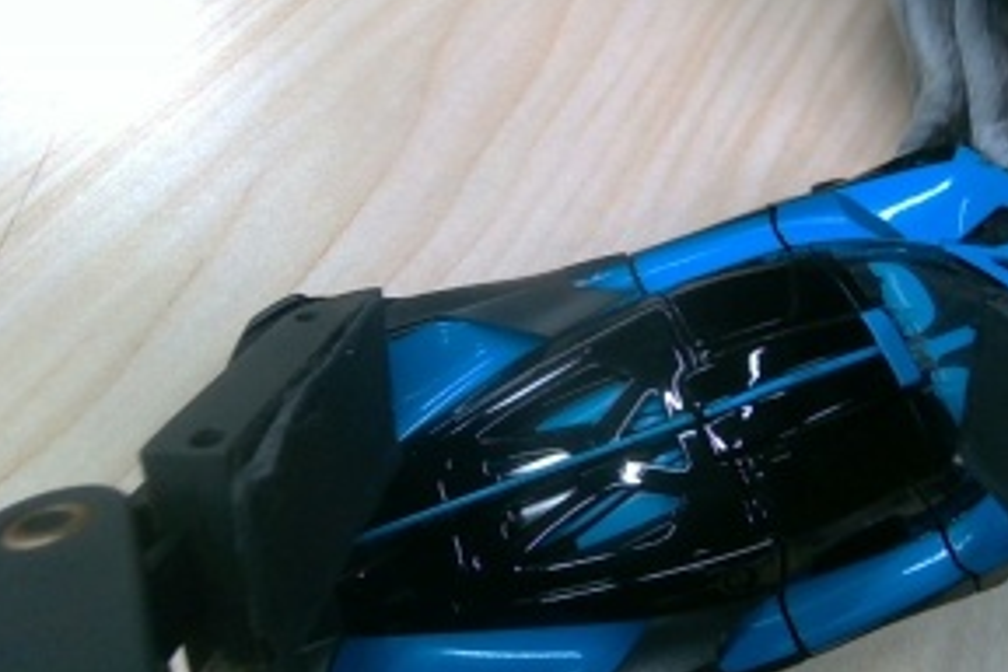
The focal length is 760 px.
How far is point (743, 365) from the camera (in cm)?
9.3
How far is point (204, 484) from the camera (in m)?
0.060
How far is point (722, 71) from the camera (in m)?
0.173
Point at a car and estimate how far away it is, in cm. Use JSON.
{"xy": [680, 502], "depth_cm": 8.6}
